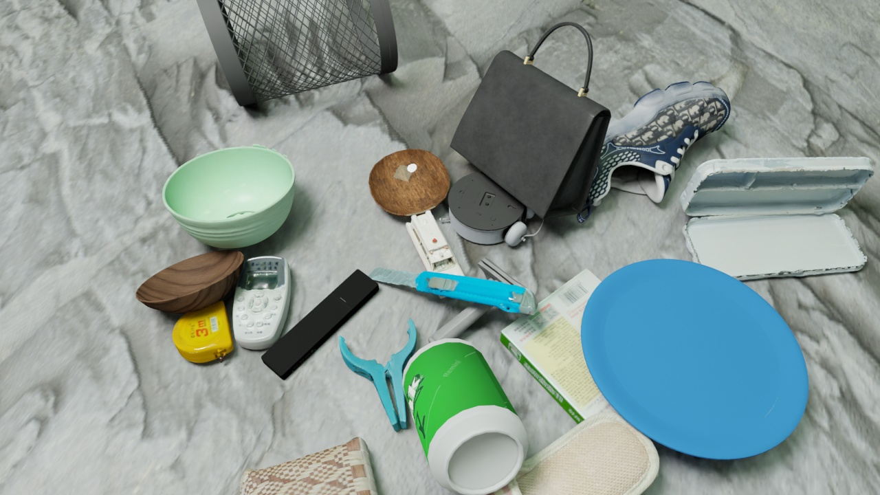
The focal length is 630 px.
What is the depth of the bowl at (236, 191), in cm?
75.7
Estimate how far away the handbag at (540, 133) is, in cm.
73.9
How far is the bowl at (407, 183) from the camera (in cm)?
81.2
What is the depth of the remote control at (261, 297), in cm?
71.1
